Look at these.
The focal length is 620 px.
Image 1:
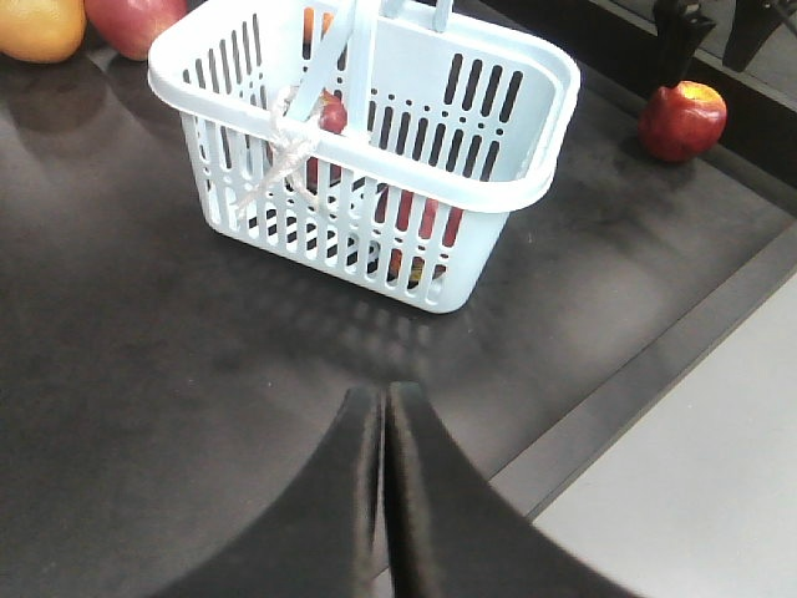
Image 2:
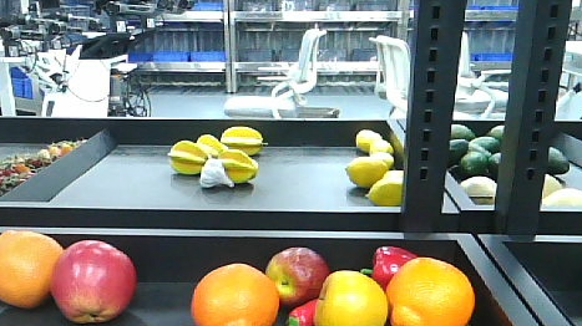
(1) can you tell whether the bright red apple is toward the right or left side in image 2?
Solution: left
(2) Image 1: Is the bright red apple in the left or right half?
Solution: right
